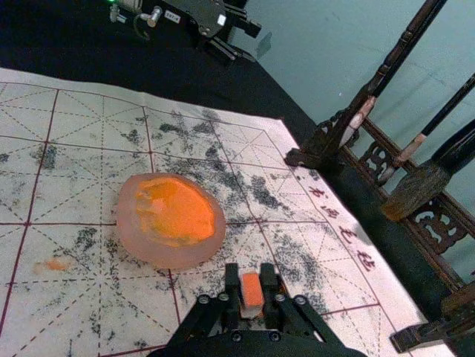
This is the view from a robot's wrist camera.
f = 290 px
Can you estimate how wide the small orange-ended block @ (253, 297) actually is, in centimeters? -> 1.0cm
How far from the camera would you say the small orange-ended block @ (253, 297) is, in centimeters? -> 14.2cm
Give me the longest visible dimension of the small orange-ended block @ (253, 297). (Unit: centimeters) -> 2.3cm
